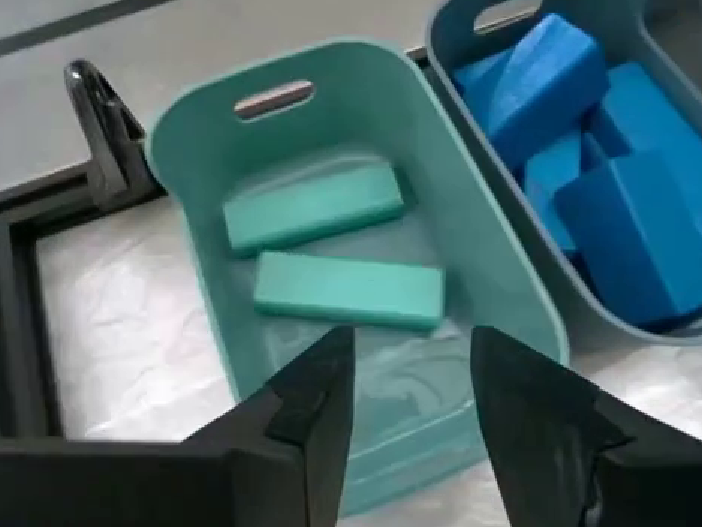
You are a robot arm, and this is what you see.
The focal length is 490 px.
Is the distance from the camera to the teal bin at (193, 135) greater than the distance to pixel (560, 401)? Yes.
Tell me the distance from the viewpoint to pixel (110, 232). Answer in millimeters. Around 230 millimeters.
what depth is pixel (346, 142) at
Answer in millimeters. Around 227 millimeters.
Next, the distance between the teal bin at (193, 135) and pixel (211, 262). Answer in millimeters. Around 50 millimeters.
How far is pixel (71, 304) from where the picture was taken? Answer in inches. Around 9 inches.
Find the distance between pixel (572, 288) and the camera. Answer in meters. Around 0.15 meters.
